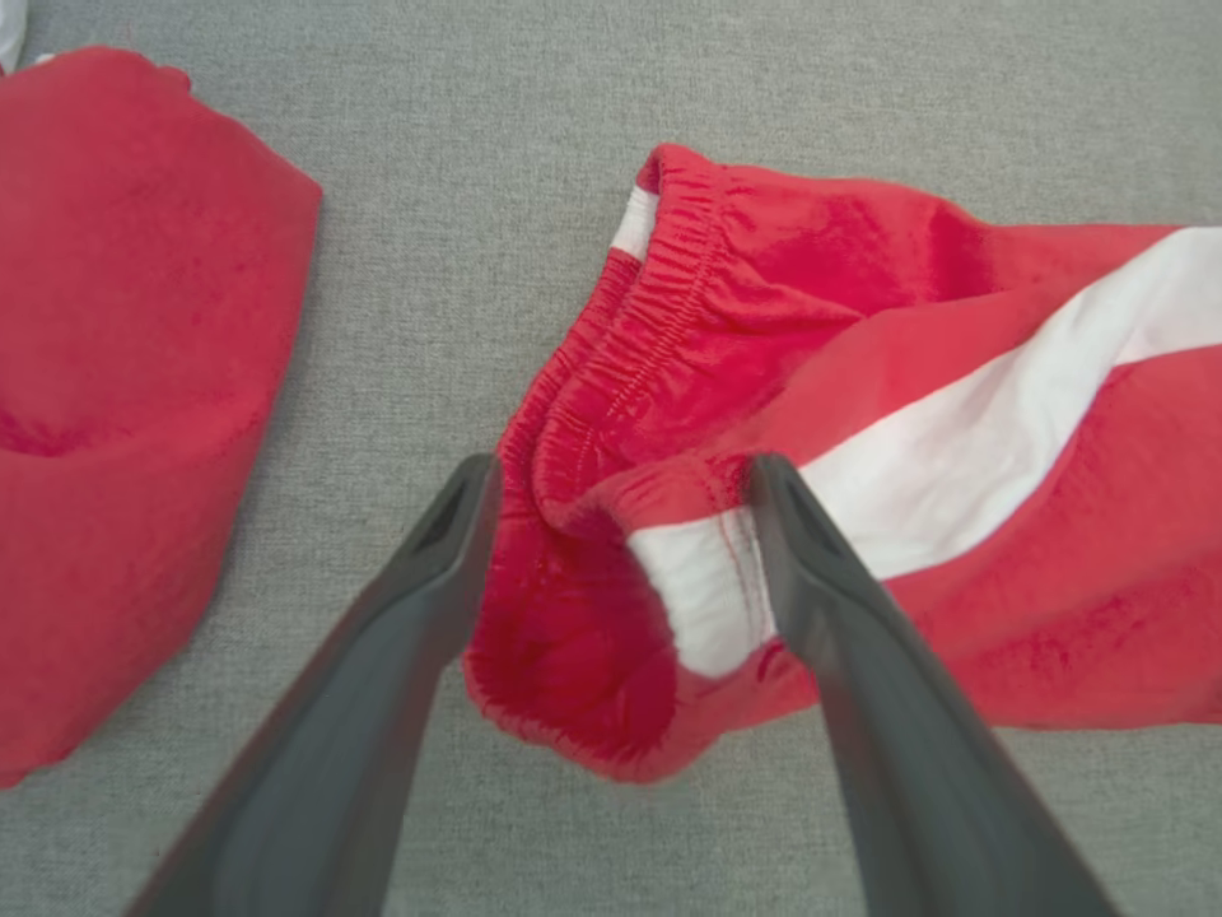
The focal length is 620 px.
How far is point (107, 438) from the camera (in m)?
0.13
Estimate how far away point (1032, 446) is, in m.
0.13
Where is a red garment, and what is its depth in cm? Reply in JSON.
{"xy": [55, 227], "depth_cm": 12.4}
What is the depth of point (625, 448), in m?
0.16
